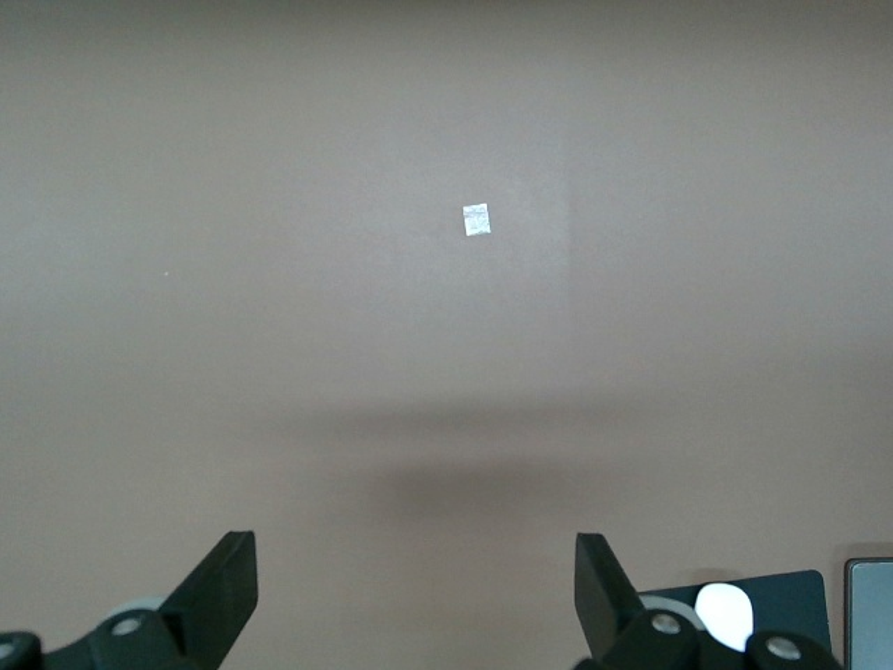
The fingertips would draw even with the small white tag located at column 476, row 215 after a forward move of 15 in.
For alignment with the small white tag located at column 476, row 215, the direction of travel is right.
